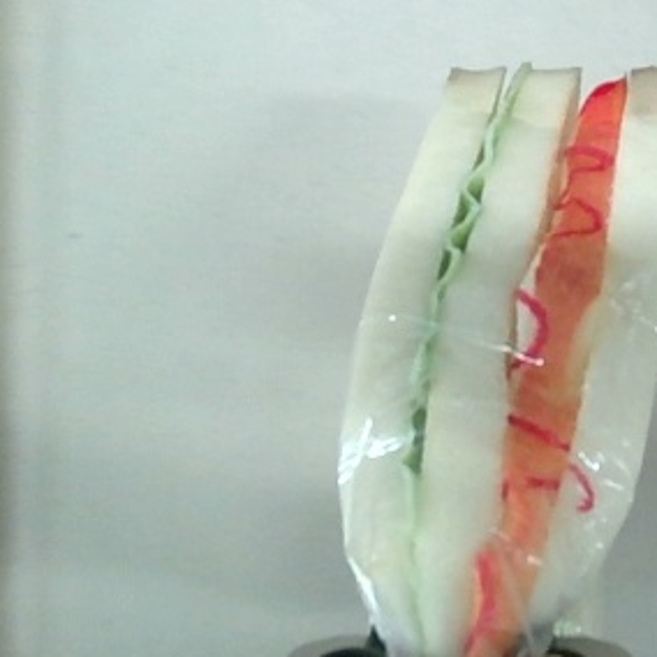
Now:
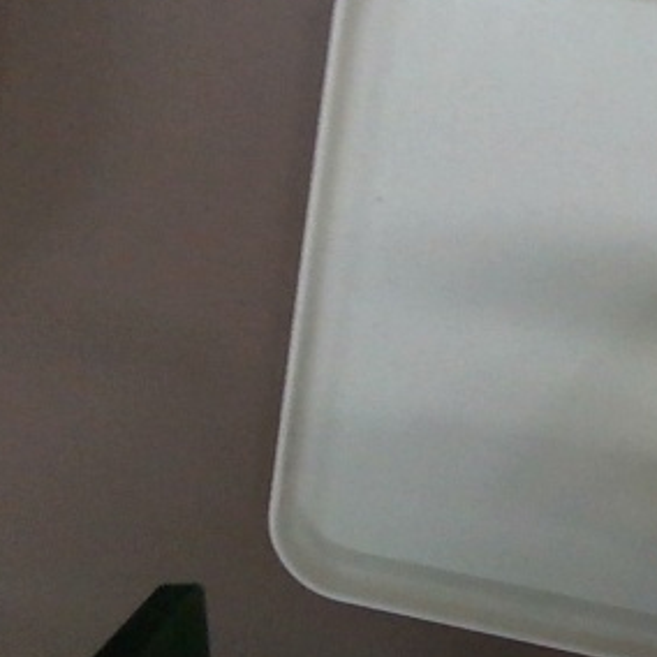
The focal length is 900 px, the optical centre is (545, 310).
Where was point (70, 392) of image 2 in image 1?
out of view
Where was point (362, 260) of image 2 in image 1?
[58, 319]
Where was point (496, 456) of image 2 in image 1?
[273, 565]
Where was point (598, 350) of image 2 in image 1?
hidden
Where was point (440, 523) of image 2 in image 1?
out of view
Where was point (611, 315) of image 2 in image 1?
hidden
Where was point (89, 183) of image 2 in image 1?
out of view
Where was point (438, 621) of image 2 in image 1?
out of view
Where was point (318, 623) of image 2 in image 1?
out of view
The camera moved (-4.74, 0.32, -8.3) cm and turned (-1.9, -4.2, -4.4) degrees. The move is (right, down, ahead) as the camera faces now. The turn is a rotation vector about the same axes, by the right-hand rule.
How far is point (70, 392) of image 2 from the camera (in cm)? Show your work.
Same point in image 1: out of view, so can't triangulate
Estimated depth ≈ 36.7 cm
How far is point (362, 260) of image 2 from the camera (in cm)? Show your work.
Same point in image 1: (58, 319)
Lens distortion: small
Without the rotation = (58, 319) rotated by (1.9, 4.2, 4.4) degrees = (142, 256)
Disparity in x = 142 - 362 = -220 px
Pixels from centre = 142 - 545 = -403 px
Depth = (focal length × move right - pixels from centre × move ahead) / disparity = (900 × (-4.74) - (-403) × (-8.3)) / (-220) = (-4266 - 3344.9) / (-220) = -7610.9 / (-220) = 34.6 cm
